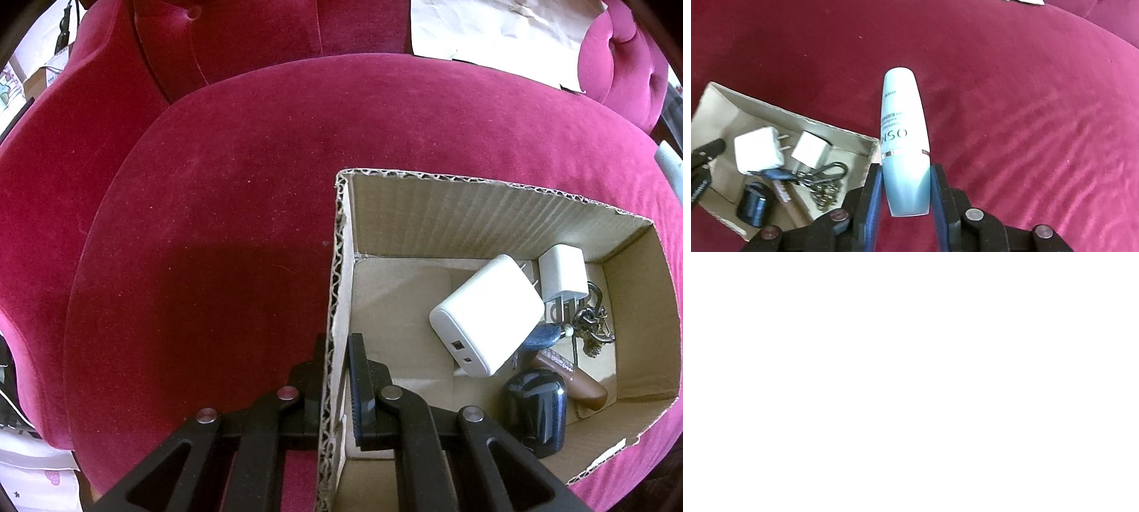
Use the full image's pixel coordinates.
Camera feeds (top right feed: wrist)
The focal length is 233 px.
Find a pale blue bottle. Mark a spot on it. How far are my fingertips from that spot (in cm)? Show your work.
Where the fingertips would meet: at (909, 173), depth ≈ 12.9 cm
Pale blue bottle: at (905, 151), depth ≈ 11.6 cm
Forward = object depth - fingertip depth = 11.6 - 12.9 = -1.3 cm
Right of the fingertips ≈ -0.2 cm
Down from the fingertips ≈ -1.5 cm
Distance = sqrt(forward^2 + right^2 + down^2) = sqrt((-1.3)^2 + (-0.2)^2 + (-1.5)^2) = 2.0 cm
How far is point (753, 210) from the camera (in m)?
0.173
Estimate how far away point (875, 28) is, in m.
0.296
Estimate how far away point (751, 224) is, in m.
0.165
